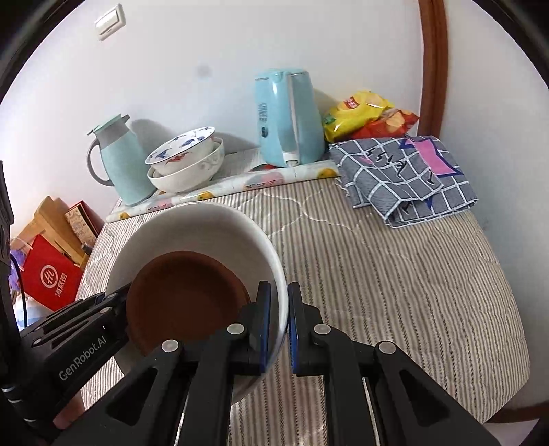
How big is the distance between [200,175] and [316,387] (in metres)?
0.41

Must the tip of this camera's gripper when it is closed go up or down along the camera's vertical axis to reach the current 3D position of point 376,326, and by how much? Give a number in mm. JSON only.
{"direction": "down", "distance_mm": 76}

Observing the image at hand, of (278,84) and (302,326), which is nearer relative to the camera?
(302,326)

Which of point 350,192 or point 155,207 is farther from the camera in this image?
point 155,207

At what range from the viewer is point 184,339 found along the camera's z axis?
3.99 inches

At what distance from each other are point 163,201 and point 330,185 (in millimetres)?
360

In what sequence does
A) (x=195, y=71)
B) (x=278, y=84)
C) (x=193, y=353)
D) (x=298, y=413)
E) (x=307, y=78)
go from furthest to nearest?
(x=195, y=71) → (x=307, y=78) → (x=278, y=84) → (x=298, y=413) → (x=193, y=353)

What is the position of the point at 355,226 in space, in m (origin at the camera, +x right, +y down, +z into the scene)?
(0.123, -0.011, 0.322)

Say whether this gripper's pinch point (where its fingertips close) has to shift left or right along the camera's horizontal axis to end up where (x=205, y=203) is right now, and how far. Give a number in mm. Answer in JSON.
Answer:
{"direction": "left", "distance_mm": 47}

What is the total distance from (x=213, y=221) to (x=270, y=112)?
309 millimetres

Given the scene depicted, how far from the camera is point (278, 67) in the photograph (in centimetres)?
38.3

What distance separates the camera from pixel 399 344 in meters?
0.20

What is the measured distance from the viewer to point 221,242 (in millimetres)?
136

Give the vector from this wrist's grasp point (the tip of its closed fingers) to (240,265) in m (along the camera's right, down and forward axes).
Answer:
(-0.026, -0.017, 0.001)

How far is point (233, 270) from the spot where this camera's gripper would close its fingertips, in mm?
34

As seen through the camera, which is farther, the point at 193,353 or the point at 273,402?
the point at 273,402

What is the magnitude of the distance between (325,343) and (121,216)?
0.56 metres

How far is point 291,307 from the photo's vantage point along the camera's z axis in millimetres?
91

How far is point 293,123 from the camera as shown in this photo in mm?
309

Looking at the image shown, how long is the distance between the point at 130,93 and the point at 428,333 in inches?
30.86

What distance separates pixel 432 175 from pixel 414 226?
0.381 ft

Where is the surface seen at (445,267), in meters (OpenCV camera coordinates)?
(0.252, 0.051, 0.243)

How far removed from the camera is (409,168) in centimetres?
32.6

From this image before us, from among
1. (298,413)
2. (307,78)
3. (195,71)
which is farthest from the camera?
(195,71)

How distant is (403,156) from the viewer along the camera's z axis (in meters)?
0.33

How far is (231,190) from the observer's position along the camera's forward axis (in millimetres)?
404

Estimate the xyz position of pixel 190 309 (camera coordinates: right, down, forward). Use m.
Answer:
(-0.052, 0.044, 0.110)
